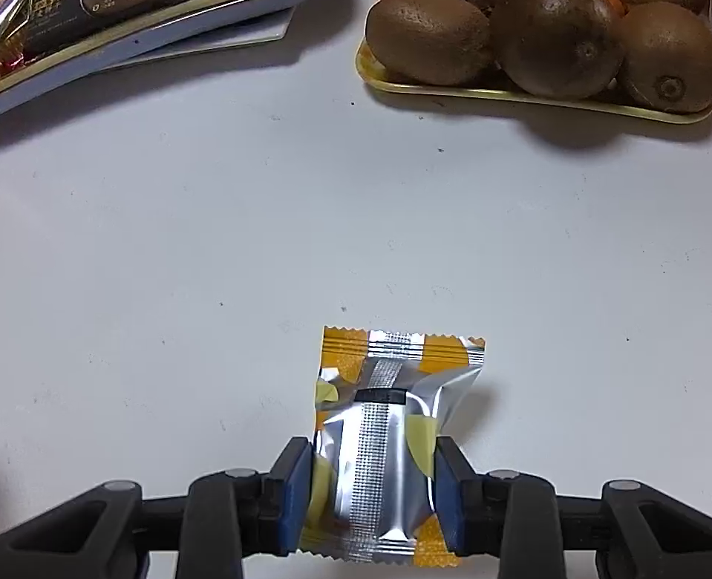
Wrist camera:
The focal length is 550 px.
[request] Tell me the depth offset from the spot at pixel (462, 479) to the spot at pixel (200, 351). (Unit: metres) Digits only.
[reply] 0.127
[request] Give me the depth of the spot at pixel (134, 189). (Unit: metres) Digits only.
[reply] 0.290
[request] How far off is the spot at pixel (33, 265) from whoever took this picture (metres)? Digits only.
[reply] 0.282
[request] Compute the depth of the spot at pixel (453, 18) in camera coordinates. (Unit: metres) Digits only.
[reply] 0.234
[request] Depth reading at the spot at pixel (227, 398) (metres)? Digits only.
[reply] 0.218
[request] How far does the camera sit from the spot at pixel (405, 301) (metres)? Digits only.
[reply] 0.223
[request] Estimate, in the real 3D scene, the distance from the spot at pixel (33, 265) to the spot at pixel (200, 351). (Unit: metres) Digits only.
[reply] 0.137
